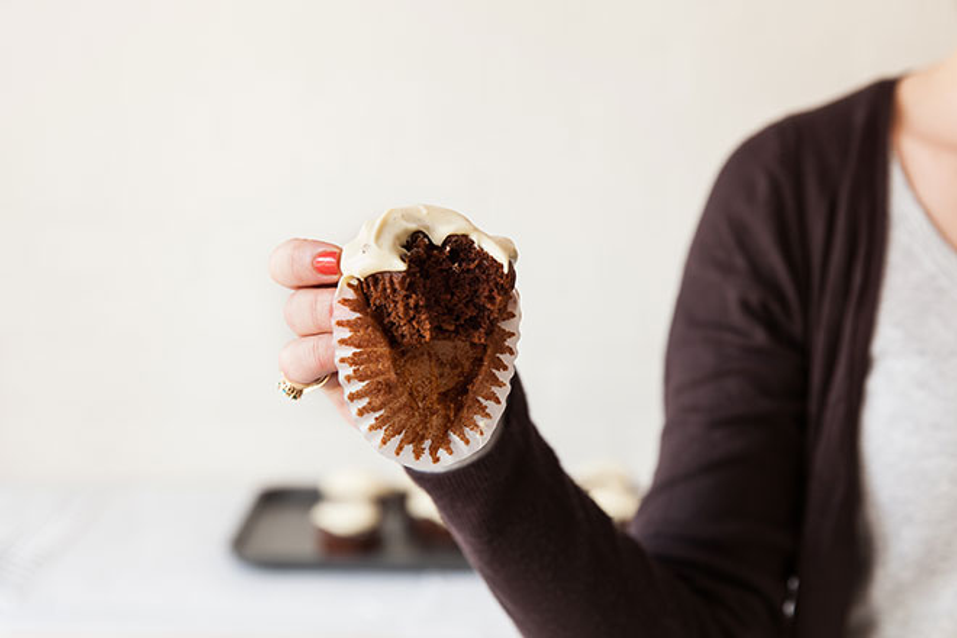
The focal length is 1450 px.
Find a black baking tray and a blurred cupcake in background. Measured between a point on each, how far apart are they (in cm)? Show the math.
Black baking tray: pixel (302, 551), depth ≈ 117.4 cm
Blurred cupcake in background: pixel (611, 489), depth ≈ 120.5 cm
Gap across the image ≈ 25.7 cm
Depth gap = 120.5 - 117.4 = 3.1 cm
Total distance = sqrt(gap across the image^2 + depth gap^2) = sqrt(25.7^2 + 3.1^2) = 25.9 cm
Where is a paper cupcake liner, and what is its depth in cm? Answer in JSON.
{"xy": [393, 398], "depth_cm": 50.2}
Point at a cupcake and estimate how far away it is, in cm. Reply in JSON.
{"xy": [425, 334], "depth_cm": 50.5}
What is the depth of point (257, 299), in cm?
122.3
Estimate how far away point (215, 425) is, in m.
1.284
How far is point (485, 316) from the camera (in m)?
0.509
